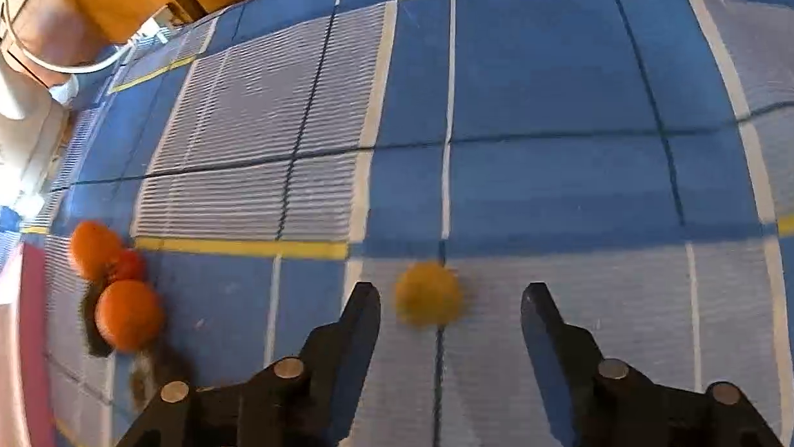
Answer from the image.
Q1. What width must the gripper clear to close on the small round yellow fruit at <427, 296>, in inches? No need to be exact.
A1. 1 in

